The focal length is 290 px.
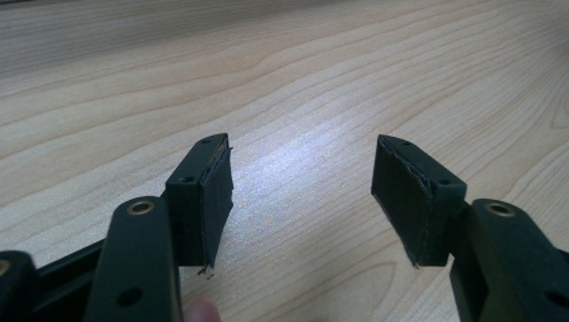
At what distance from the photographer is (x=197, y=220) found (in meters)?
0.076

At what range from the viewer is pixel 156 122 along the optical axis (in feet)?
0.431

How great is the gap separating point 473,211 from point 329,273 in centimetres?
6.7

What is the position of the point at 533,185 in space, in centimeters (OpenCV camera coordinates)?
(15.1, 1.5, 17.6)

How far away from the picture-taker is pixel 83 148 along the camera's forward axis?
118 millimetres

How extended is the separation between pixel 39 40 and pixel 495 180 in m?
0.250

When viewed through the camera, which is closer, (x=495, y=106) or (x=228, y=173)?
(x=228, y=173)

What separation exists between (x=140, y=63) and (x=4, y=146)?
65 mm

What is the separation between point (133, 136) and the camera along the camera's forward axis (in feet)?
0.413

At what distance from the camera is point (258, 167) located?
0.442 ft

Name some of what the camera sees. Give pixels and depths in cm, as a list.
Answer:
- bench [282,81]: 16.2 cm

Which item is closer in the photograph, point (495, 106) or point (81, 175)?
point (81, 175)

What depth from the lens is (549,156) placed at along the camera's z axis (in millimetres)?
193

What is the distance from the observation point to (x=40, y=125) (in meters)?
0.118

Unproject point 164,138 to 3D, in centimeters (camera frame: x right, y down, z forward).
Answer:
(-5.3, -1.0, 12.9)

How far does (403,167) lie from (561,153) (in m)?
0.192

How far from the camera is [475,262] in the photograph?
0.067m

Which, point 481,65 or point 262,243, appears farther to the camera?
point 481,65
